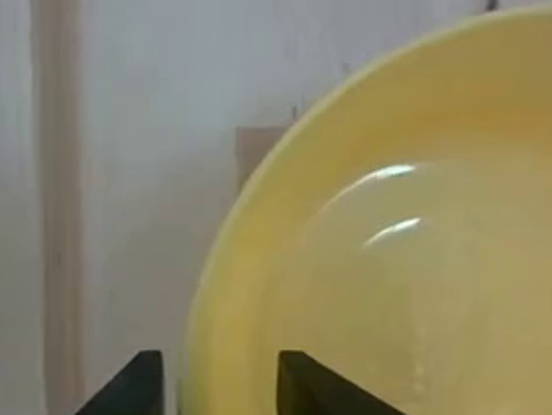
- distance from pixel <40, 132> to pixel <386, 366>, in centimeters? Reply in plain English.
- Straight line: 9.0 cm.
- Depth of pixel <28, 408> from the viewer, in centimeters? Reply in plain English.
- Around 12.9 cm.
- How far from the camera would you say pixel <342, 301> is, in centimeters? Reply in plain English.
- Its depth is about 13.9 cm.
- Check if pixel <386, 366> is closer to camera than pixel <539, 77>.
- No.
